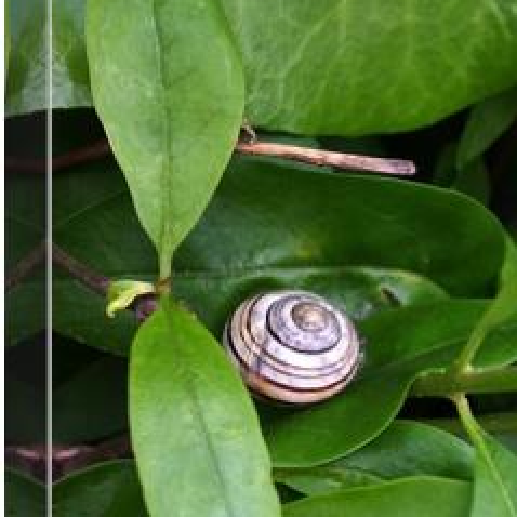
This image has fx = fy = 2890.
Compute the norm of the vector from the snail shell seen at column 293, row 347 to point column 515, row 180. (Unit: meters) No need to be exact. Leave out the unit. 0.08
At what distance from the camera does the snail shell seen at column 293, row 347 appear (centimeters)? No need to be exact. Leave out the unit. 41
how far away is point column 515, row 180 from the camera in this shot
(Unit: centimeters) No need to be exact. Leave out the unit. 49
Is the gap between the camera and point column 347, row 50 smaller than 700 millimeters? Yes
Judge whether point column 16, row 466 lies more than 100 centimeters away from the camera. No
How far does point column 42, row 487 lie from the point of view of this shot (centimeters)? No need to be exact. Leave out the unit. 41
